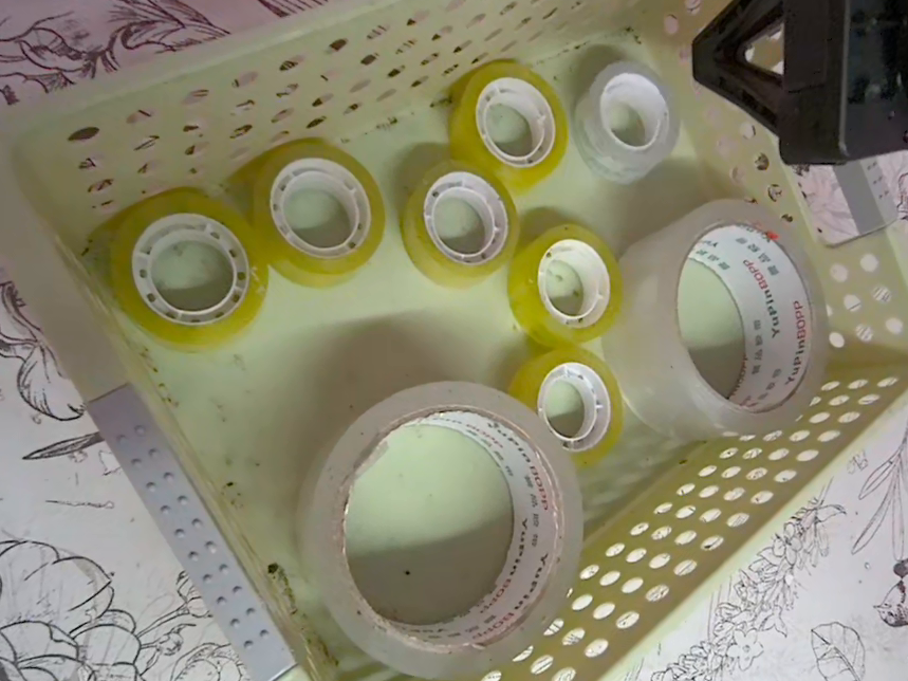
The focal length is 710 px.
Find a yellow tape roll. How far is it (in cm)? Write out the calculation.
Position in the image: (309, 179)
Endpoints: (261, 238), (373, 180)
Span in the image = √((373 - 261)² + (238 - 180)²) = 126 px
True span ≈ 4.6 cm
Distance = focal length × true span / span in the image = 710 × 4.6 / 126 = 25.9 cm
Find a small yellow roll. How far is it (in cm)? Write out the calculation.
Position in the image: (505, 91)
Endpoints: (457, 91), (562, 155)
Span in the image = √((562 - 457)² + (155 - 91)²) = 123 px
True span ≈ 4.9 cm
Distance = focal length × true span / span in the image = 710 × 4.9 / 123 = 28.3 cm
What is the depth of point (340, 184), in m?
0.273
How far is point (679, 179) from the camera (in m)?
0.358
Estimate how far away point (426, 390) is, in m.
0.247
